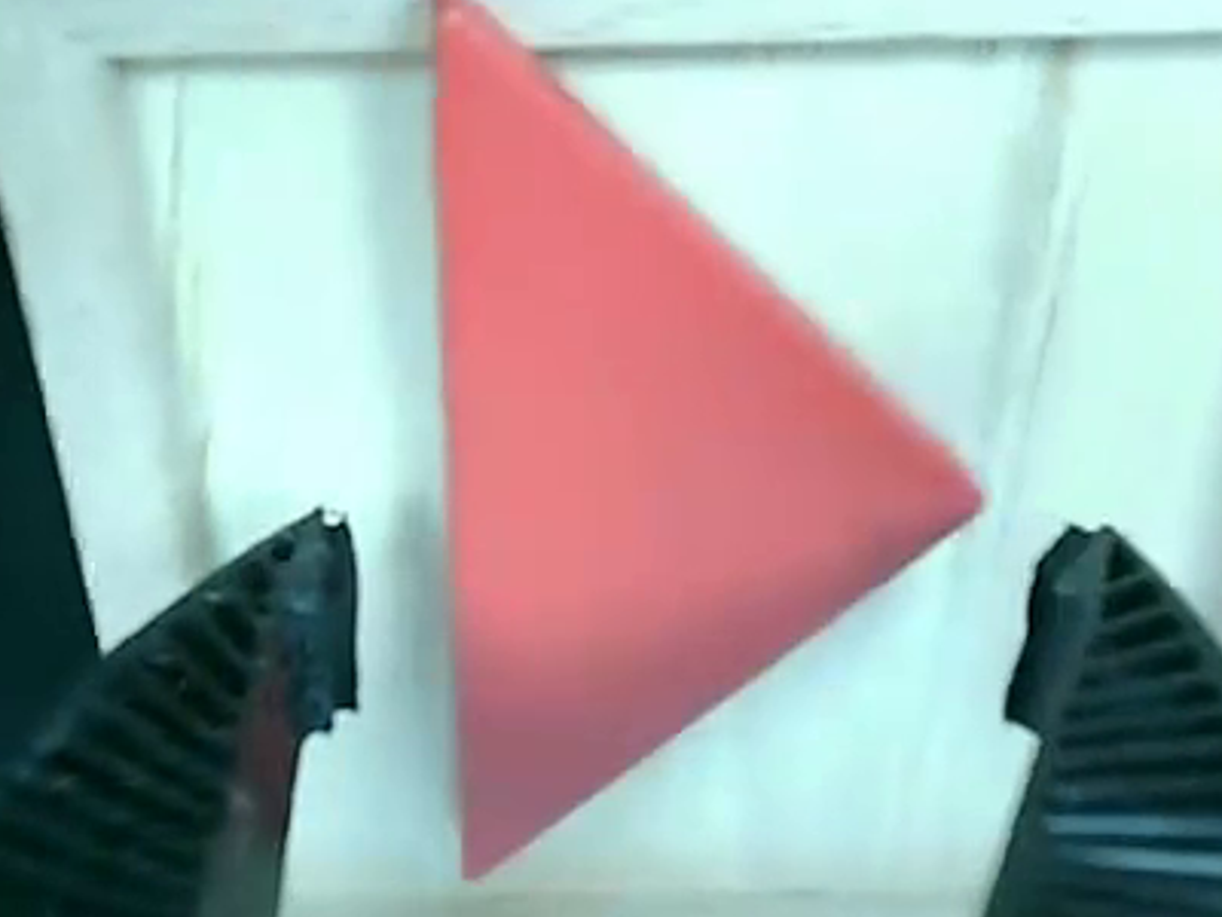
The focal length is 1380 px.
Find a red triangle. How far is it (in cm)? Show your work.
Pixel: (685, 481)
Endpoints: (449, 431), (900, 412)
Size in the image = √((900 − 449)² + (431 − 412)²) = 451 px
True size ≈ 4.0 cm
Depth = focal length × true size ÷ size in the image = 1380 × 4.0 ÷ 451 = 12.2 cm
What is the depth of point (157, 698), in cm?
10.2
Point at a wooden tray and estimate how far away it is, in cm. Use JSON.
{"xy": [1107, 163], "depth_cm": 12.6}
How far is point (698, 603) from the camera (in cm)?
13.2
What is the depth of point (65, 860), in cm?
8.9
